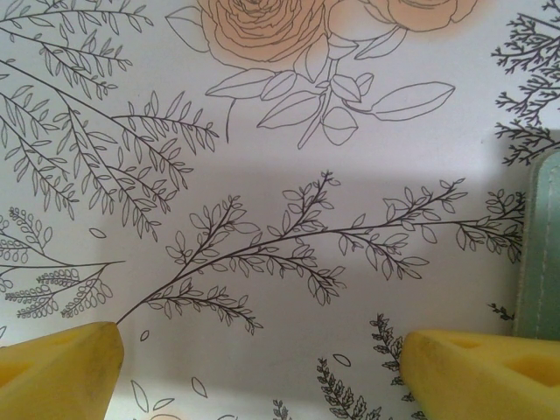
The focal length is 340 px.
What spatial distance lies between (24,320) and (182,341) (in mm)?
54

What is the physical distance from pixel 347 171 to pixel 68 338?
7.7 cm

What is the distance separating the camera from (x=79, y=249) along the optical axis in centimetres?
10.4

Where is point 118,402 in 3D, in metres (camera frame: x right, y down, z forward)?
(-0.051, 0.059, 0.104)

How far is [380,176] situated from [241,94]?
0.142 feet

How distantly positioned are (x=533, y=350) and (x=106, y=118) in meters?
0.122

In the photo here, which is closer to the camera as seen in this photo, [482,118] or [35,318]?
[482,118]

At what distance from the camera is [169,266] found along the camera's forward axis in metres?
0.099

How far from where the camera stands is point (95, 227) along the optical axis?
10.2 cm

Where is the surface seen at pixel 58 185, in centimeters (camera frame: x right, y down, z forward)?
(-6.9, -0.8, 10.4)

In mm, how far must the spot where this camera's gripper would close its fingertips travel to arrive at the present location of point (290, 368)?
10

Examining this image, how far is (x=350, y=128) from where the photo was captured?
8.9 centimetres

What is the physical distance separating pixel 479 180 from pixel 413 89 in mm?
28

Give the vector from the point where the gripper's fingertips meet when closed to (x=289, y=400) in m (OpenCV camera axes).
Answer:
(0.000, 0.019, 0.001)

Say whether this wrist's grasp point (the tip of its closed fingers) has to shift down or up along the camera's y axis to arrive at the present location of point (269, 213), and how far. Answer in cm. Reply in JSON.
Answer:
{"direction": "up", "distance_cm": 3.4}

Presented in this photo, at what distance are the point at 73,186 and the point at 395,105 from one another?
9.6 cm

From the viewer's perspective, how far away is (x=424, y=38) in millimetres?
85

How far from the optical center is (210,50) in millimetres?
94

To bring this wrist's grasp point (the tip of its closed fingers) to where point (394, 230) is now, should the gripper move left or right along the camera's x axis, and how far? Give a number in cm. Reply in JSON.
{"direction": "right", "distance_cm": 2.7}

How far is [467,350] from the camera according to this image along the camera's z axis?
0.072 meters

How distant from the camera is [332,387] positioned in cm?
9.3

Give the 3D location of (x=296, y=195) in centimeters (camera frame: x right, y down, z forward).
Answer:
(0.4, -0.4, 9.2)

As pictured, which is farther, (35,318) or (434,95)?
(35,318)

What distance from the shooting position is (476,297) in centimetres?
8.6
